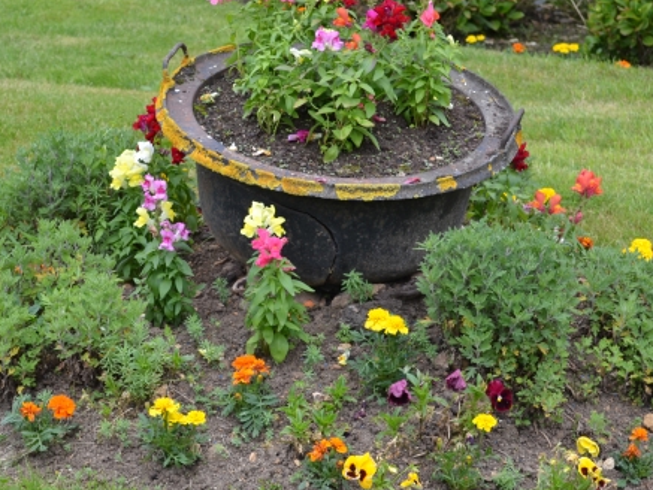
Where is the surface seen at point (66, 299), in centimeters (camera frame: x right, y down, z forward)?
(-88, 19, 397)

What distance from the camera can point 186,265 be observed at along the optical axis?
419 centimetres

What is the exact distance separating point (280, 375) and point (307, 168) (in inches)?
28.5

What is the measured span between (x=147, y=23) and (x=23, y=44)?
3.00 feet

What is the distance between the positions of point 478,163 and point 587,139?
2.53 m

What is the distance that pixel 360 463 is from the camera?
343 centimetres

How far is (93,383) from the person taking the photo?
155 inches

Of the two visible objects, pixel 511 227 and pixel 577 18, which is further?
pixel 577 18

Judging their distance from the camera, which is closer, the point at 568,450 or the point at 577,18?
the point at 568,450

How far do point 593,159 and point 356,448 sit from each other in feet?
9.71

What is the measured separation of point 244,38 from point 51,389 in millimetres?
1830

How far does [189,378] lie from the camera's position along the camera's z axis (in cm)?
394

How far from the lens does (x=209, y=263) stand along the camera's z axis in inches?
185

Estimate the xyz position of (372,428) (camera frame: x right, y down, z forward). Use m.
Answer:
(0.15, 0.58, 3.74)

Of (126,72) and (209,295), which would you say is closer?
(209,295)

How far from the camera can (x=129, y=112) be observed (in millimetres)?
6455

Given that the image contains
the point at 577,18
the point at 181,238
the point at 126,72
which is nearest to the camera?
the point at 181,238

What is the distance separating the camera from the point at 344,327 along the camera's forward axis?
4117mm

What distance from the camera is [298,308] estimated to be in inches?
159

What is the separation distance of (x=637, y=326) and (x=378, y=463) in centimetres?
108

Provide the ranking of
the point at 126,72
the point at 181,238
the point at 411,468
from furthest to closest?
the point at 126,72
the point at 181,238
the point at 411,468

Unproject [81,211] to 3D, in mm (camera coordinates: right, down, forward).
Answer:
(-956, -131, 4563)

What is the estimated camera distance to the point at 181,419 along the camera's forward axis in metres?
3.59
